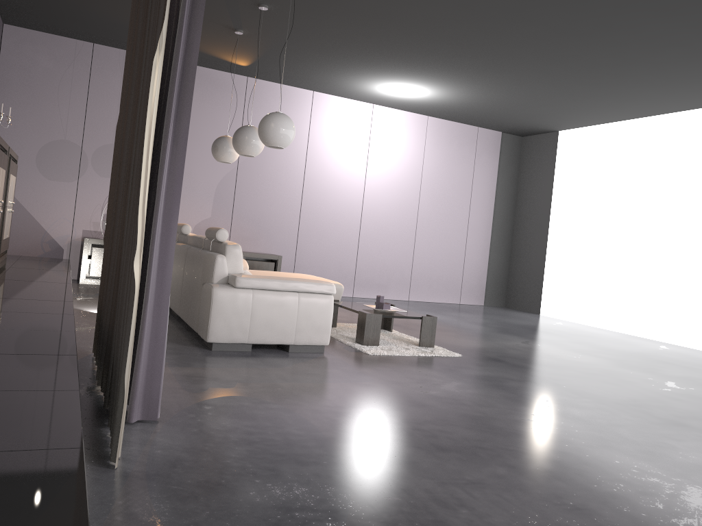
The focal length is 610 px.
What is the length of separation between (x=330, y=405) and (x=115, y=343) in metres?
1.20

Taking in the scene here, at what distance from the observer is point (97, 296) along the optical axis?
639 centimetres

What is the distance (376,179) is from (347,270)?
148 cm

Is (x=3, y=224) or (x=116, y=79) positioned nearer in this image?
(x=3, y=224)

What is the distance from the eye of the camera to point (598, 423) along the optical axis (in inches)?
133

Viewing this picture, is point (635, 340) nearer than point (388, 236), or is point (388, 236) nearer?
point (635, 340)

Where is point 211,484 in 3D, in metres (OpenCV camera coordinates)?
(-0.47, 0.85, 2.04)

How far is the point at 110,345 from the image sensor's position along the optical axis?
2854 millimetres

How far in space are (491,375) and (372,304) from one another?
5.70 ft

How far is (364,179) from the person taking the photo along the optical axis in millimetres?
9345

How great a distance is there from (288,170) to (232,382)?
568 centimetres

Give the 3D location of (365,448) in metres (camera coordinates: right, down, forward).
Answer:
(0.06, 0.91, 2.56)

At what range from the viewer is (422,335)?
5257mm

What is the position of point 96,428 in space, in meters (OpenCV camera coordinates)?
(-1.03, 0.79, 2.46)

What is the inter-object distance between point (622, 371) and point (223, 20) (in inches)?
201

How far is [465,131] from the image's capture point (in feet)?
33.2

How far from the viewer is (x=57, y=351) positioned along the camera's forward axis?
243 cm

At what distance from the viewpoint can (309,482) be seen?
2.15 meters

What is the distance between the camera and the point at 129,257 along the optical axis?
7.70 ft

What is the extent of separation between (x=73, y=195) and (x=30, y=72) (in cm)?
156

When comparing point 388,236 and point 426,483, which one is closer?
point 426,483

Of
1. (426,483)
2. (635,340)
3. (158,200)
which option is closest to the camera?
(426,483)

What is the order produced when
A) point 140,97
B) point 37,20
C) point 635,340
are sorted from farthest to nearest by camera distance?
1. point 635,340
2. point 37,20
3. point 140,97
